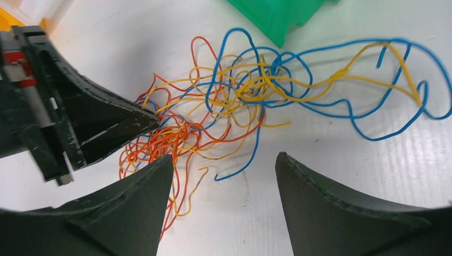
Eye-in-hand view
how far is the green plastic bin at (x=273, y=14) away from the gripper tips
103 mm

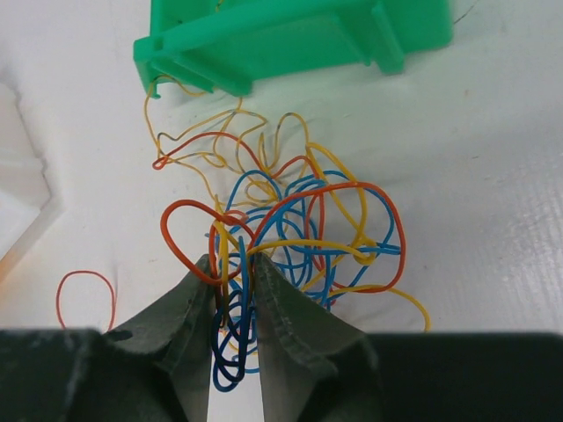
how far is the green plastic bin at (x=228, y=44) away from the gripper tips
100 mm

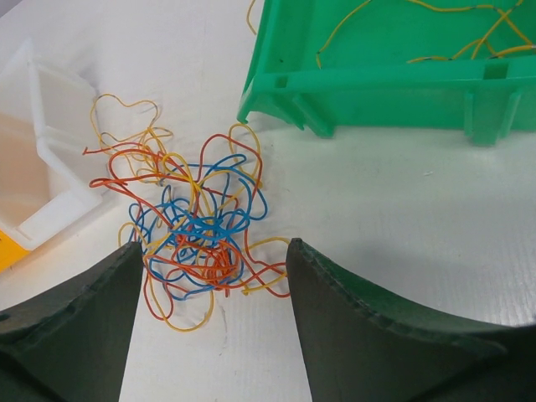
how far is the translucent white plastic bin at (x=20, y=125) away from the gripper tips
396 mm

